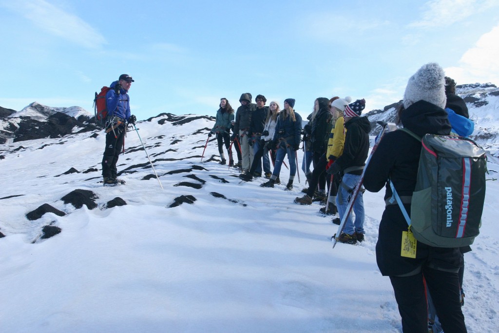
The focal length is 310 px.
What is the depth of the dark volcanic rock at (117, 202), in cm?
501.2
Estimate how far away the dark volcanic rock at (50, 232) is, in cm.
376.0
